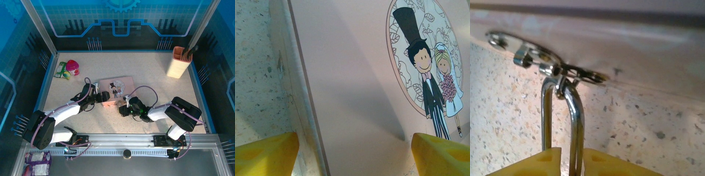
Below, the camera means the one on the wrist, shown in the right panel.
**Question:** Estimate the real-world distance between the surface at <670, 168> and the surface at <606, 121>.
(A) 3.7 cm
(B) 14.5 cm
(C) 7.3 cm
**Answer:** A

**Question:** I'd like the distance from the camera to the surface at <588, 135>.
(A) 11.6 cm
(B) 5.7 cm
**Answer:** A

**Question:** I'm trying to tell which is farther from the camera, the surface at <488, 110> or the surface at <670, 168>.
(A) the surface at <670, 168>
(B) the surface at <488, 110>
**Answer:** B

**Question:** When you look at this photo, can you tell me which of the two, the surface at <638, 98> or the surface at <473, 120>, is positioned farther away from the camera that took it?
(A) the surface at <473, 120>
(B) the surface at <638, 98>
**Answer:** A

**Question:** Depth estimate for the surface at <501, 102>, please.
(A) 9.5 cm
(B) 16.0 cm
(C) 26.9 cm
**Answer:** B

